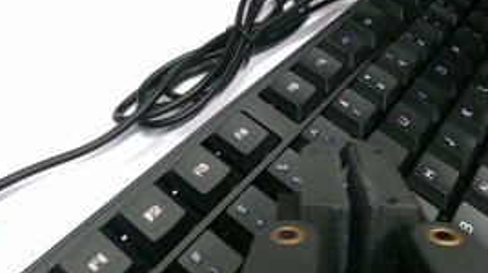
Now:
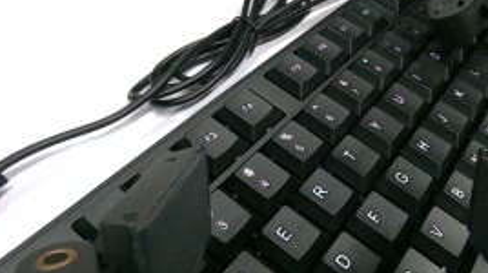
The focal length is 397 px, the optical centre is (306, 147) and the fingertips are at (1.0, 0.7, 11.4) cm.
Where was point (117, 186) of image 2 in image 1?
[98, 227]
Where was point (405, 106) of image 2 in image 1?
[409, 128]
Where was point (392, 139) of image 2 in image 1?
[396, 166]
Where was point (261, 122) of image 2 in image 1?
[255, 151]
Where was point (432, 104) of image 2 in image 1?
[438, 125]
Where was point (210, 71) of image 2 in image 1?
[202, 88]
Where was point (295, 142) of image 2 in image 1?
[292, 173]
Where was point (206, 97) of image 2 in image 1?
[198, 115]
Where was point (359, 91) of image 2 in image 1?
[361, 113]
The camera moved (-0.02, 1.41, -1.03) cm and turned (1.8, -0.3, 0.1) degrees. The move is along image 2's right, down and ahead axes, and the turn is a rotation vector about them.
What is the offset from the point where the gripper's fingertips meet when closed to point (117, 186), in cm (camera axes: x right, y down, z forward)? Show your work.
Same point in image 1: (98, 227)
Lens distortion: small
Without the rotation = (98, 227) rotated by (-1.8, 0.3, -0.1) degrees = (99, 240)
Parallax in y = 240 - 186 = 54 px
Pixels from centre = 240 - 147 = 93 px
Depth = (focal length * move down - pixels from centre * move ahead) / parallax = (397 * 1.41 - 93 * (-1.03)) / 54 = (559.77 - (-95.79)) / 54 = 655.56 / 54 = 12.1 cm
Right of the camera = (x - centre x) * depth / focal length = (117 - 306) * 12.1 / 397 = -5.8 cm
Down from the camera = (y - centre y) * depth / focal length = (186 - 147) * 12.1 / 397 = 1.2 cm
From the fingertips = (right, down, depth) - fingertips = (-5.8, 1.2, 12.1) - (1.0, 0.7, 11.4) = (-6.8, 0.5, 0.7) cm
Between the fingers? no
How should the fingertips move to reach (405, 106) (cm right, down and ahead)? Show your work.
Same point in image 1: (409, 128)
Lens distortion: small
Without the rotation = (409, 128) rotated by (-1.8, 0.3, -0.1) degrees = (411, 140)
Parallax in y = 140 - 106 = 34 px
Pixels from centre = 140 - 147 = -7 px
Depth = (focal length * move down - pixels from centre * move ahead) / parallax = (397 * 1.41 - (-7) * (-1.03)) / 34 = (559.77 - 7.21) / 34 = 552.56 / 34 = 16.3 cm
Right of the camera = (x - centre x) * depth / focal length = (405 - 306) * 16.3 / 397 = 4.1 cm
Down from the camera = (y - centre y) * depth / focal length = (106 - 147) * 16.3 / 397 = -1.7 cm
From the fingertips = (right, down, depth) - fingertips = (4.1, -1.7, 16.3) - (1.0, 0.7, 11.4) = (3.1, -2.4, 4.9) cm
Between the fingers? no
